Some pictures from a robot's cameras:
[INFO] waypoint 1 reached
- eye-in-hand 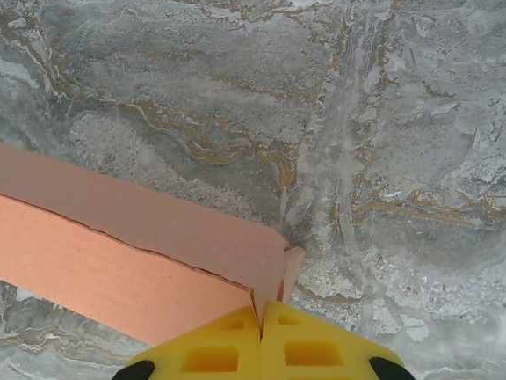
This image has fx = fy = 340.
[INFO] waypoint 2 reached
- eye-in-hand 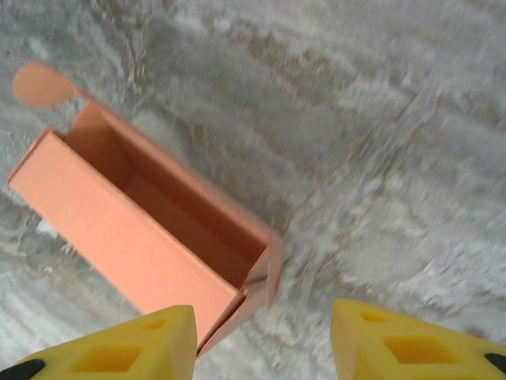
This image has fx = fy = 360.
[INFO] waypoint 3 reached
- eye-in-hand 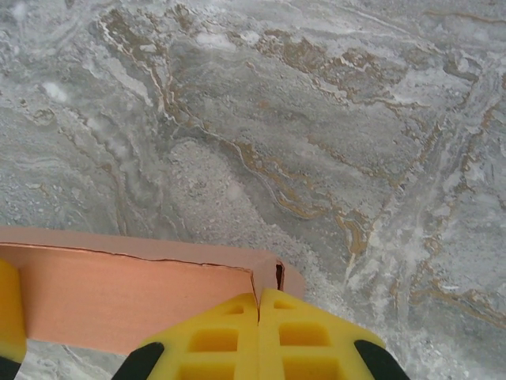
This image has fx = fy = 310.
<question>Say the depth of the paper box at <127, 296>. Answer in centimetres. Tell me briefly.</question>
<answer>Estimated at 12.6 centimeters.</answer>
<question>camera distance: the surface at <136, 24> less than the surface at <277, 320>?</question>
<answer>nope</answer>
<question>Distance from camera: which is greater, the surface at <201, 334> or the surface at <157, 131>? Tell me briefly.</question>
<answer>The surface at <157, 131> is the more distant one.</answer>
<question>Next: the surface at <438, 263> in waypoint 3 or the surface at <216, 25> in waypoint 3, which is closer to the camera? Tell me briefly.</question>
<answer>It's the surface at <438, 263> in waypoint 3.</answer>
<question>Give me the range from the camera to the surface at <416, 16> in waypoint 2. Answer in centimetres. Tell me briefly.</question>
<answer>29.0 centimeters or so.</answer>
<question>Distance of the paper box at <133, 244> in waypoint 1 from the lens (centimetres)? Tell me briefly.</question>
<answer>10.8 centimeters.</answer>
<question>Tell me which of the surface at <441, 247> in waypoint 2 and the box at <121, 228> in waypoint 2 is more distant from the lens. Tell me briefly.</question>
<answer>Farther: the surface at <441, 247> in waypoint 2</answer>
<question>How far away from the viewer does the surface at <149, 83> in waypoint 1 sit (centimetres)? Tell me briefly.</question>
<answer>About 24.0 centimeters from the camera.</answer>
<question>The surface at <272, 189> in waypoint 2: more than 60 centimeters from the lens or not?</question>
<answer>nope</answer>
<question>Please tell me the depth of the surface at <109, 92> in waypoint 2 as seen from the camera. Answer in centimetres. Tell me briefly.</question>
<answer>I'd estimate 32.7 centimeters.</answer>
